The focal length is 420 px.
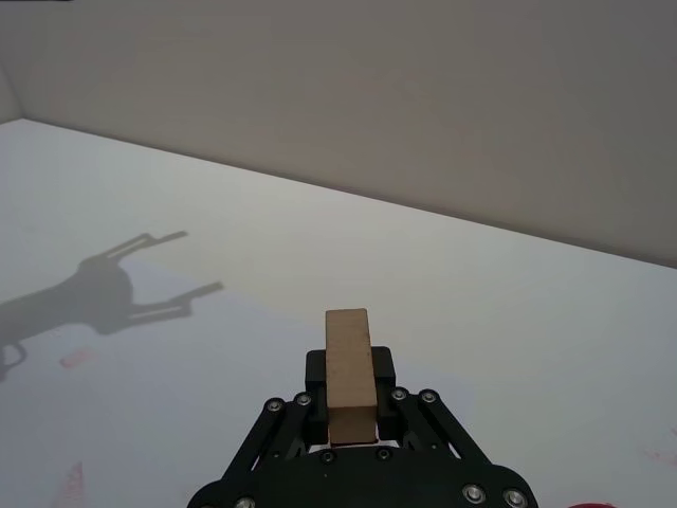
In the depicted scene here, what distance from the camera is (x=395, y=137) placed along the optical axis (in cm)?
39.6

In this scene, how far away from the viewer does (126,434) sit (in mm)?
225

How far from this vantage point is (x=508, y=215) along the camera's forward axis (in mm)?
385

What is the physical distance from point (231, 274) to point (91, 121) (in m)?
0.425

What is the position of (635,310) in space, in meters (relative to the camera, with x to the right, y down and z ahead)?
(0.211, 0.041, 0.295)

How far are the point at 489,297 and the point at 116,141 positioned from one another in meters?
0.517

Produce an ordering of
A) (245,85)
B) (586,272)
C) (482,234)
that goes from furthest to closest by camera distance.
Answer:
(245,85) > (482,234) > (586,272)

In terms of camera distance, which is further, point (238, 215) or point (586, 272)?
point (238, 215)

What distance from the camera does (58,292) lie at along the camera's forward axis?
0.310m

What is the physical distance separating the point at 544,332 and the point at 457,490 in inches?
8.30

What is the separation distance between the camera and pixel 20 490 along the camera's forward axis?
204 millimetres

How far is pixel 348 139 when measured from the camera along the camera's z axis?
1.374 ft

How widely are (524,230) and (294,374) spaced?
0.255 m

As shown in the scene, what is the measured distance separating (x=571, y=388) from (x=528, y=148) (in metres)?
0.201

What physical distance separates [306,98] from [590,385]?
1.132 ft

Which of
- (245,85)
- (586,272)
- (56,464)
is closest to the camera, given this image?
(56,464)

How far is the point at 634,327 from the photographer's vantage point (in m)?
0.282

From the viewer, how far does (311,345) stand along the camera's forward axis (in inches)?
10.69

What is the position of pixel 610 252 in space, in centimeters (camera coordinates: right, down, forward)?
(23.7, -0.1, 36.2)

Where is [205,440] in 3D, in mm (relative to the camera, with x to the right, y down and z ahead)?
(-73, 101, 223)

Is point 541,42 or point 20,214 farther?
point 20,214

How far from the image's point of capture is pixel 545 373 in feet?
0.834

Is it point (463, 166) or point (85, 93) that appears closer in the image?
point (463, 166)
